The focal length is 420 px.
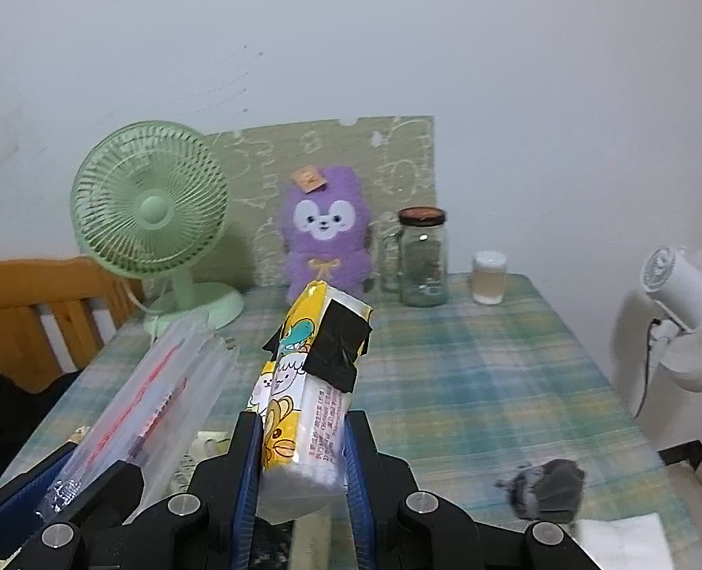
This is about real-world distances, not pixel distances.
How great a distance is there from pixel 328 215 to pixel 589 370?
428 millimetres

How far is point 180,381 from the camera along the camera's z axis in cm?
14.8

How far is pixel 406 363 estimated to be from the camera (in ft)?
1.637

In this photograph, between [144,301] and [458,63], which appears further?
[144,301]

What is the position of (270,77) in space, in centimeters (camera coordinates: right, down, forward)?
(-11.9, -33.7, 60.2)

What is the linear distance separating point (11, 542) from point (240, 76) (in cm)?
67.5

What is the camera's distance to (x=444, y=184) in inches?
26.73

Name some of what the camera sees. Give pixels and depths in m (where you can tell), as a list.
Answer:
- clear bag (162, 402)
- cartoon tissue pack (303, 395): 0.108 m
- bench (473, 367): 0.483 m

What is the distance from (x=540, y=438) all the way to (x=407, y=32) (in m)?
0.600

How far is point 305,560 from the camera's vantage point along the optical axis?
0.581 ft

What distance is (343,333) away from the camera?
0.439 ft

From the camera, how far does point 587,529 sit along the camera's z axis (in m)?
0.237

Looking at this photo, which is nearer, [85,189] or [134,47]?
[85,189]

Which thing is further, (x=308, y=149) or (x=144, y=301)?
(x=144, y=301)

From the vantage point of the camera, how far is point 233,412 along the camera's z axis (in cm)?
43.0

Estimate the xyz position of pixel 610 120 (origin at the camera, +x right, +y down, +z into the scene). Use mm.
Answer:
(492, -312, 623)

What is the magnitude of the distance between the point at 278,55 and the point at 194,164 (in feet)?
0.827

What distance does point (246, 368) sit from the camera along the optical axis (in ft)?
1.668
